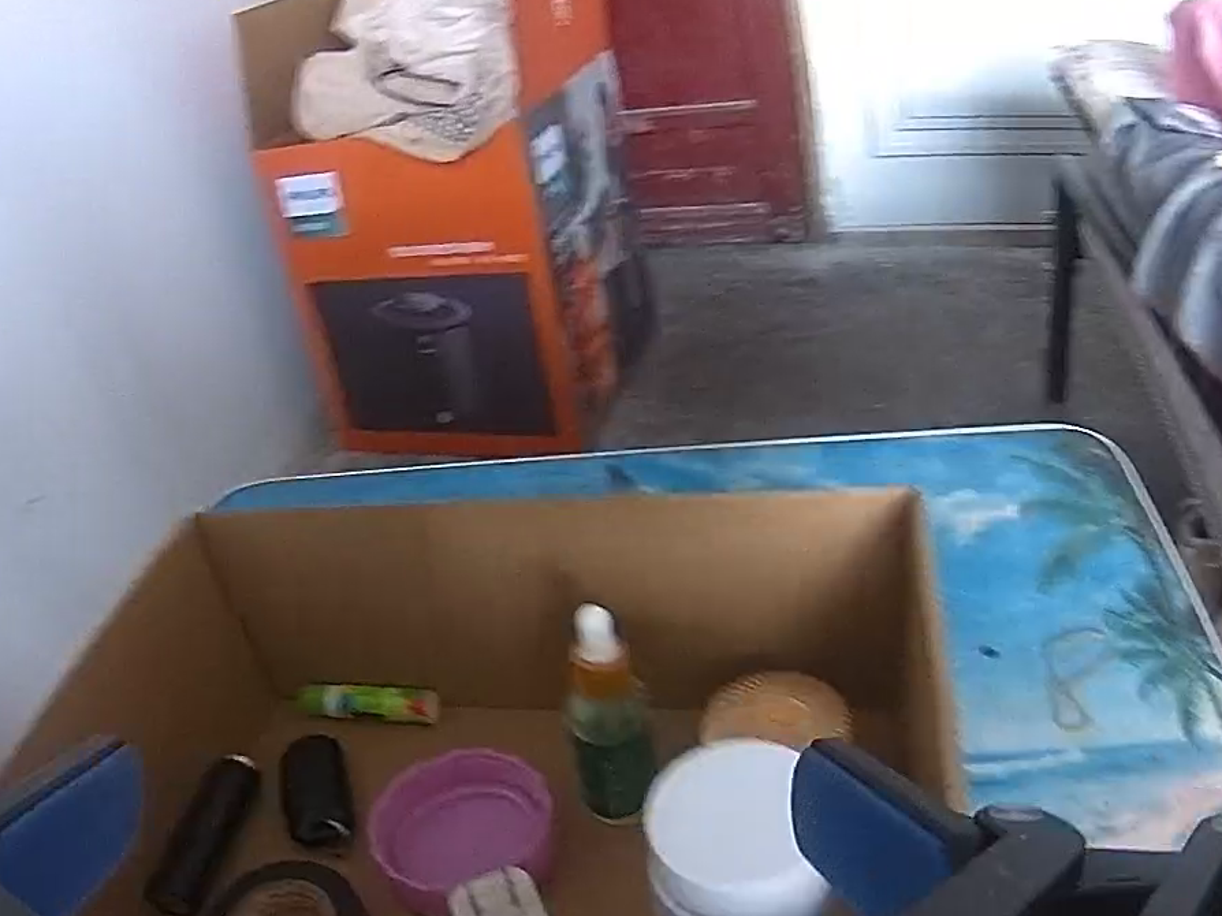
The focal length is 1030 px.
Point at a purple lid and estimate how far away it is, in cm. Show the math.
Pixel: (468, 811)
Endpoints: (377, 863), (549, 793)
Apparent span = sqrt((549 - 377)^2 + (863 - 793)^2) = 186 px
Actual span: about 7.5 cm
Depth = focal length * actual span / apparent span = 1030 * 7.5 / 186 = 41.5 cm
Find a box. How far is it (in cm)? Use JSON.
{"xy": [476, 305], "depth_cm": 141.9}
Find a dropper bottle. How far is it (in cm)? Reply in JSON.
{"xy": [604, 712], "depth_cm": 37.8}
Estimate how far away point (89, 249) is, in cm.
122.6
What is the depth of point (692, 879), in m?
0.255
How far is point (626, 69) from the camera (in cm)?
189.0
